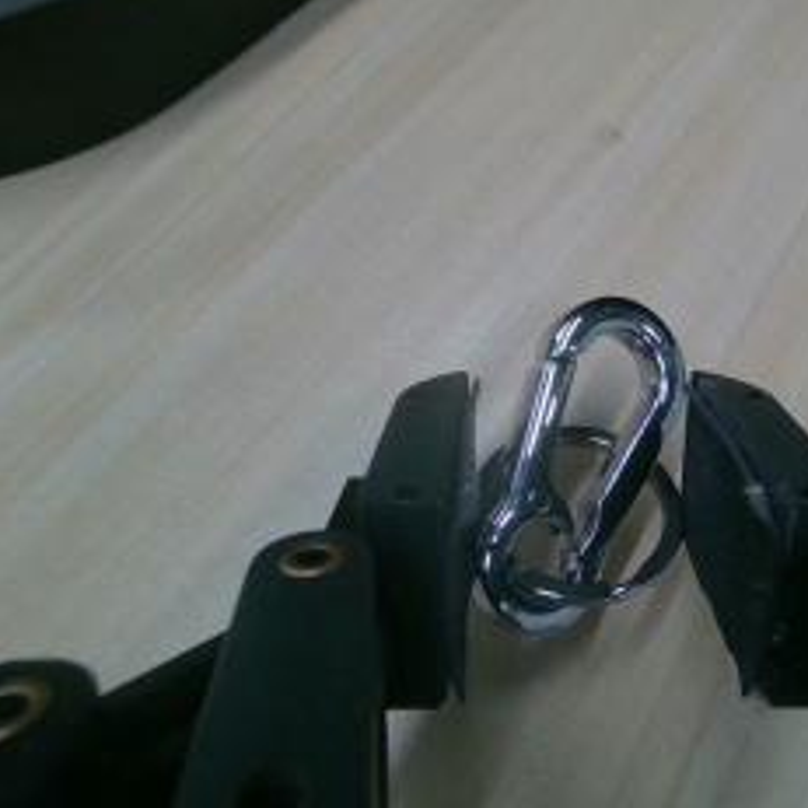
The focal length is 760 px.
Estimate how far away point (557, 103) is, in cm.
16.5
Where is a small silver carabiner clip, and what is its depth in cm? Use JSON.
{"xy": [540, 599], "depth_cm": 9.0}
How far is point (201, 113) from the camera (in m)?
0.157
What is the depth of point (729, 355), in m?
0.138
